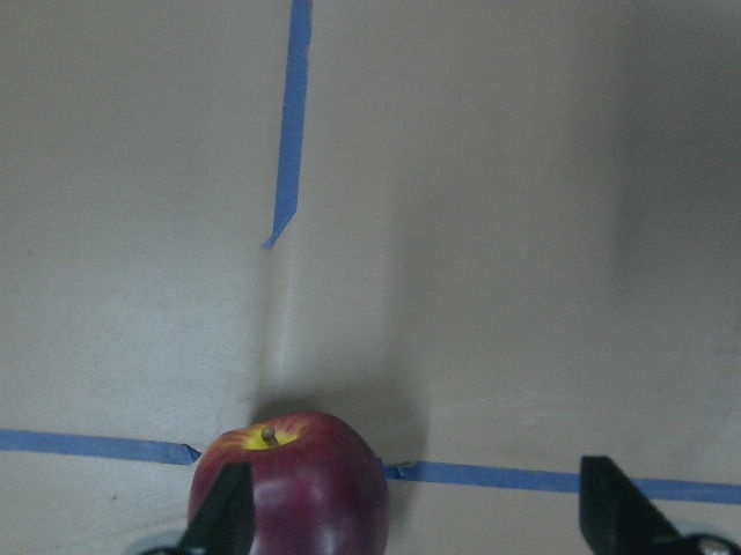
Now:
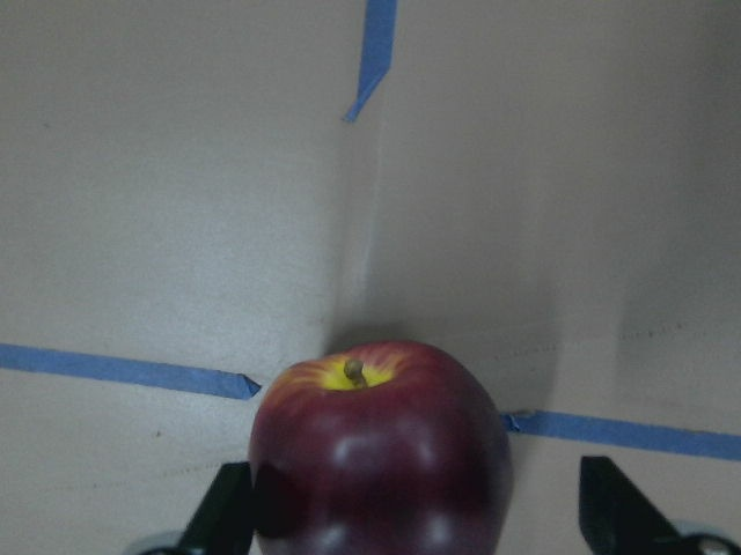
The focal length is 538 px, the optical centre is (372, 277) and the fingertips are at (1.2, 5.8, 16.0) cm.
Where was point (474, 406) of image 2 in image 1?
[353, 458]
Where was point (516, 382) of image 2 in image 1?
[400, 439]
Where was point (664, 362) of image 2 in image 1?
[507, 419]
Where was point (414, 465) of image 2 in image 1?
[308, 504]
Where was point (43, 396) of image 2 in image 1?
[15, 470]
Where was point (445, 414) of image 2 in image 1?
[330, 464]
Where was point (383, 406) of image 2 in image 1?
[285, 460]
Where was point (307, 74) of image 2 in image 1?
[235, 215]
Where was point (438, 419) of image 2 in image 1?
[325, 468]
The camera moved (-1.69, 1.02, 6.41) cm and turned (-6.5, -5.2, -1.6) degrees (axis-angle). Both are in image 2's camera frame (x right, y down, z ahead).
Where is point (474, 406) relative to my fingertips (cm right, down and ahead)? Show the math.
Match in image 1: (353, 458)
Lens distortion: small
Without the rotation = (353, 458) rotated by (6.5, 5.2, 1.6) degrees = (398, 392)
Parallax in x = 398 − 474 = -76 px
Pixels from centre = 398 − 372 = 26 px
Depth = (focal length × move right − pixels from centre × move ahead) ÷ parallax = (538 × (-1.69) − 26 × 6.41) ÷ (-76) = (-909.22 − 166.66) ÷ (-76) = -1075.88 ÷ (-76) = 14.2 cm
Right of the camera = (x − centre x) × depth ÷ focal length = (474 − 372) × 14.2 ÷ 538 = 2.7 cm
Down from the camera = (y − centre y) × depth ÷ focal length = (406 − 277) × 14.2 ÷ 538 = 3.4 cm
From the fingertips = (right, down, depth) − fingertips = (2.7, 3.4, 14.2) − (1.2, 5.8, 16.0) = (1.5, -2.4, -1.8) cm
Between the fingers? no
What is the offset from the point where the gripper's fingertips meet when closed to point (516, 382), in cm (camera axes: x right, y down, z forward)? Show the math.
Match in image 1: (400, 439)
Lens distortion: small
Without the rotation = (400, 439) rotated by (6.5, 5.2, 1.6) degrees = (444, 377)
Parallax in x = 444 − 516 = -72 px
Pixels from centre = 444 − 372 = 72 px
Depth = (focal length × move right − pixels from centre × move ahead) ÷ parallax = (538 × (-1.69) − 72 × 6.41) ÷ (-72) = (-909.22 − 461.52) ÷ (-72) = -1370.74 ÷ (-72) = 19.0 cm
Right of the camera = (x − centre x) × depth ÷ focal length = (516 − 372) × 19.0 ÷ 538 = 5.1 cm
Down from the camera = (y − centre y) × depth ÷ focal length = (382 − 277) × 19.0 ÷ 538 = 3.7 cm
From the fingertips = (right, down, depth) − fingertips = (5.1, 3.7, 19.0) − (1.2, 5.8, 16.0) = (3.9, -2.1, 3.0) cm
Between the fingers? no
